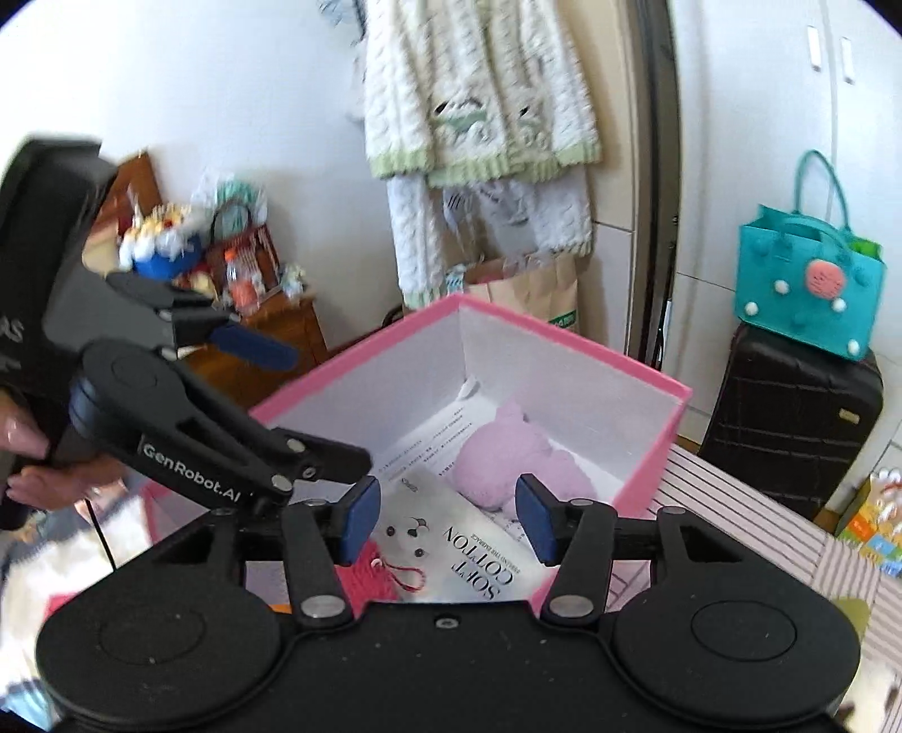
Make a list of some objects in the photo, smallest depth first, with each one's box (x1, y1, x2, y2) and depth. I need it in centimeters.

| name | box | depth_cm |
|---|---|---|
| purple plush toy | [452, 401, 596, 519] | 29.4 |
| pink storage box | [253, 295, 691, 516] | 37.7 |
| white knit sweater | [365, 0, 600, 187] | 71.0 |
| wooden cabinet | [664, 273, 738, 443] | 89.3 |
| blue basket | [134, 234, 203, 281] | 89.6 |
| plastic bottle | [224, 249, 260, 316] | 99.8 |
| wooden cabinet | [185, 294, 329, 409] | 106.5 |
| brown paper bag | [464, 254, 578, 333] | 109.5 |

